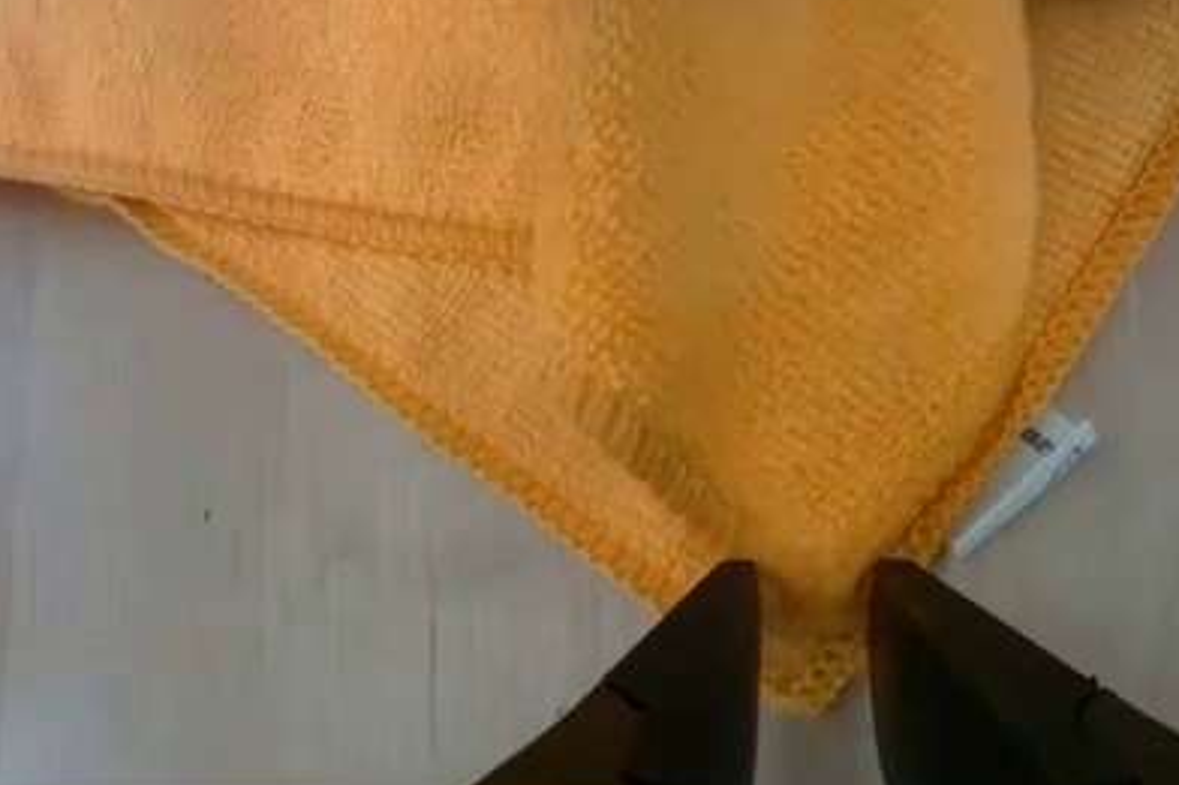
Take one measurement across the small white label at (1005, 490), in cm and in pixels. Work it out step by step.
Real size ≈ 2.3 cm
Edges: (950, 542), (1082, 418)
Size in the image = √((1082 − 950)² + (542 − 418)²) = 181 px
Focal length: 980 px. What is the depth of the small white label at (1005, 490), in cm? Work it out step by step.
Distance from the camera = focal length × real size ÷ size in the image = 980 × 2.3 ÷ 181 = 12.5 cm
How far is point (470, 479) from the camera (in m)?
0.143
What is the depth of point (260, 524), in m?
0.150
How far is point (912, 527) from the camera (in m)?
0.124
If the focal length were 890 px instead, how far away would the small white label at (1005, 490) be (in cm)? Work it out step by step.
Distance from the camera = focal length × real size ÷ size in the image = 890 × 2.3 ÷ 181 = 11.3 cm
